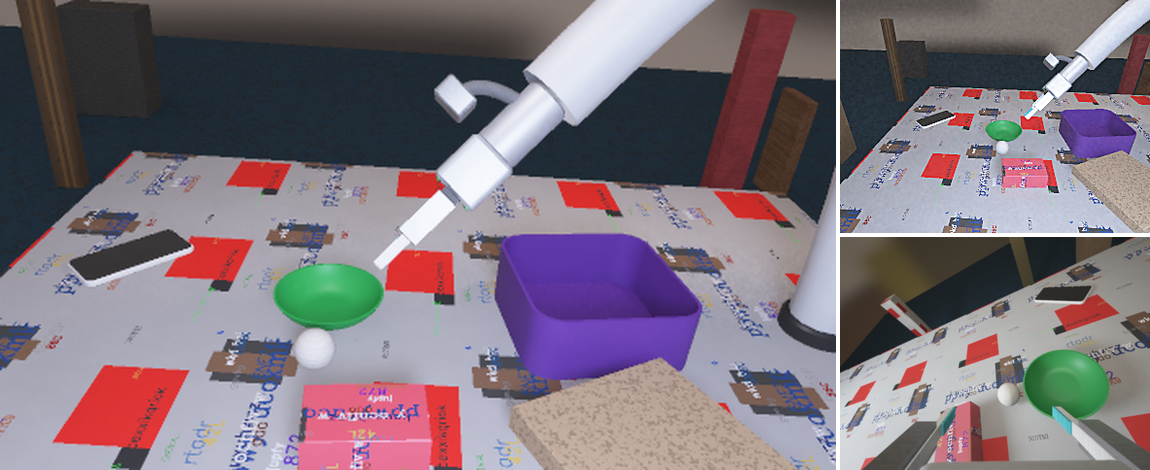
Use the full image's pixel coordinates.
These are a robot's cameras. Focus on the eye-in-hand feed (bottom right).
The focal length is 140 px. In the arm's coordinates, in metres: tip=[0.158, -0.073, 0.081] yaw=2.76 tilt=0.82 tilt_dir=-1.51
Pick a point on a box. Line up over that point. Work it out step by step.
Box: pixel (962, 436)
Spot straight below the gripper: (1031, 433)
Error right in the image ≈ -0.108 m
Error up in the image ≈ -0.002 m
Image right, in the arm's axes = (cos(yaw), sin(yaw)) = (cos(2.76), sin(2.76)) = (-0.928, 0.372)
Image up, in the arm's axes = (-sin(yaw), cos(yaw)) = (-0.372, -0.928)
Move = error right × image right + error up × image up = -0.108 × (-0.928, 0.372) + (-0.002) × (-0.372, -0.928) = (0.101, -0.038) m
Goal = tip + move = (0.158, -0.073) + (0.101, -0.038) = (0.259, -0.111) m
Distance to move = √(0.101² + (-0.038)²) = 0.108 m
Lined up before moving (within 0.02 m)? 0.108 ≥ 0.02, so no
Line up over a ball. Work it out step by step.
Ball: pixel (1009, 394)
Spot straight below the gripper: (1031, 433)
Error right in the image ≈ -0.020 m
Error up in the image ≈ 0.056 m
Image right, in the arm's axes = (cos(yaw), sin(yaw)) = (cos(2.76), sin(2.76)) = (-0.928, 0.372)
Image up, in the arm's axes = (-sin(yaw), cos(yaw)) = (-0.372, -0.928)
Move = error right × image right + error up × image up = -0.020 × (-0.928, 0.372) + 0.056 × (-0.372, -0.928) = (-0.002, -0.059) m
Goal = tip + move = (0.158, -0.073) + (-0.002, -0.059) = (0.156, -0.132) m
Distance to move = √((-0.002)² + (-0.059)²) = 0.059 m
Lined up before moving (within 0.02 m)? 0.059 ≥ 0.02, so no
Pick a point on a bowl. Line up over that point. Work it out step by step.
Bowl: pixel (1066, 384)
Spot straight below the gripper: (1031, 433)
Error right in the image ≈ 0.077 m
Error up in the image ≈ 0.071 m
Image right, in the arm's axes = (cos(yaw), sin(yaw)) = (cos(2.76), sin(2.76)) = (-0.928, 0.372)
Image up, in the arm's axes = (-sin(yaw), cos(yaw)) = (-0.372, -0.928)
Move = error right × image right + error up × image up = 0.077 × (-0.928, 0.372) + 0.071 × (-0.372, -0.928) = (-0.098, -0.037) m
Goal = tip + move = (0.158, -0.073) + (-0.098, -0.037) = (0.060, -0.110) m
Distance to move = √((-0.098)² + (-0.037)²) = 0.105 m
Lined up before moving (within 0.02 m)? 0.105 ≥ 0.02, so no
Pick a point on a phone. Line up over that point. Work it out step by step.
Phone: pixel (1064, 295)
Spot straight below the gripper: (1031, 433)
Error right in the image ≈ 0.154 m
Error up in the image ≈ 0.326 m
Image right, in the arm's axes = (cos(yaw), sin(yaw)) = (cos(2.76), sin(2.76)) = (-0.928, 0.372)
Image up, in the arm's axes = (-sin(yaw), cos(yaw)) = (-0.372, -0.928)
Move = error right × image right + error up × image up = 0.154 × (-0.928, 0.372) + 0.326 × (-0.372, -0.928) = (-0.264, -0.245) m
Goal = tip + move = (0.158, -0.073) + (-0.264, -0.245) = (-0.106, -0.318) m
Distance to move = √((-0.264)² + (-0.245)²) = 0.360 m
Lined up before moving (within 0.02 m)? 0.360 ≥ 0.02, so no
